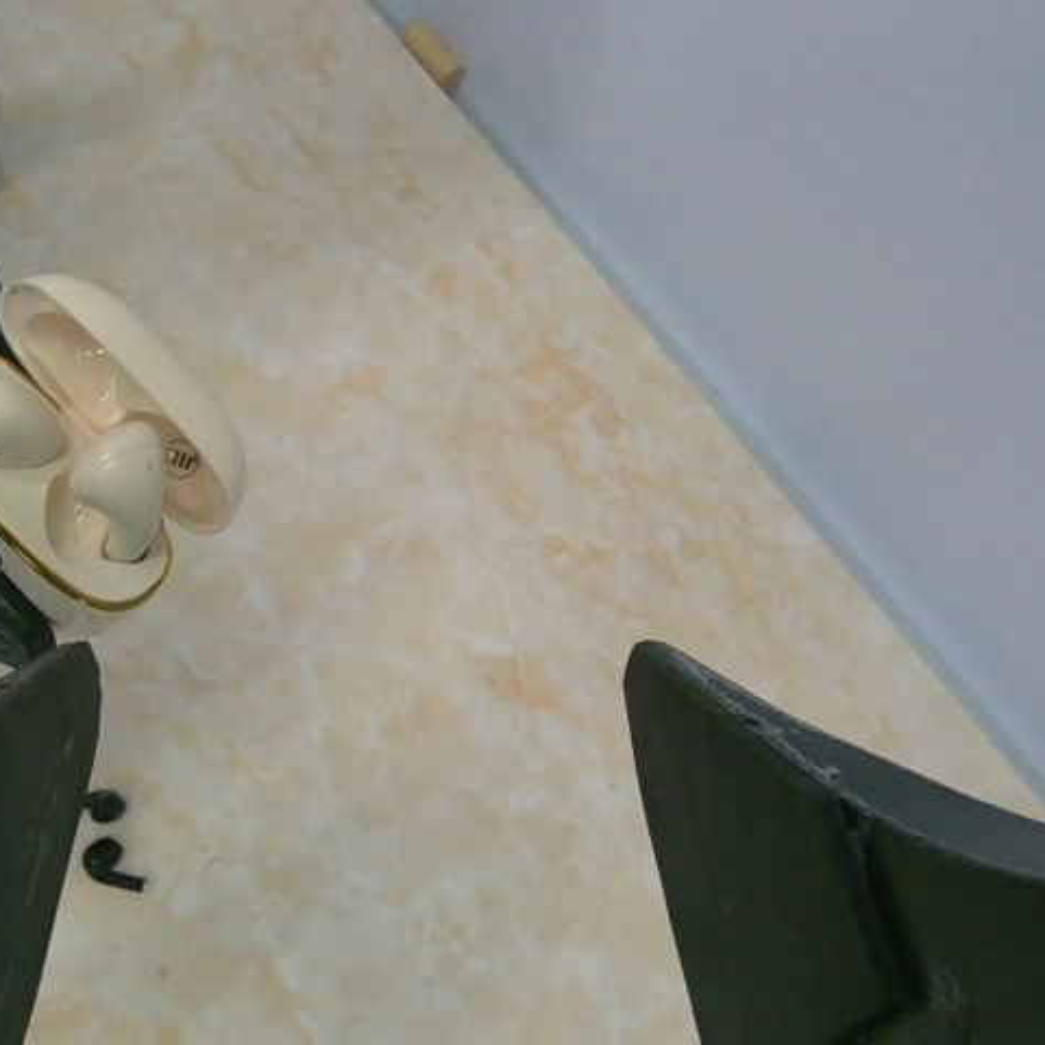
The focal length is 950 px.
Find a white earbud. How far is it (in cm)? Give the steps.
Position in the image: (114, 480)
Endpoints: (101, 436), (154, 536)
Size in pixels = √((154 - 101)² + (536 - 436)²) = 113 px
Actual size ≈ 1.8 cm
Distance = focal length · actual size / size in pixels = 950 · 1.8 / 113 = 15.1 cm
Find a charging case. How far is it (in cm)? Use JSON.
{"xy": [101, 369], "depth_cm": 15.6}
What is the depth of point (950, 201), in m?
0.51
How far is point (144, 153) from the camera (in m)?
0.59
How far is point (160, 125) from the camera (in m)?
0.60
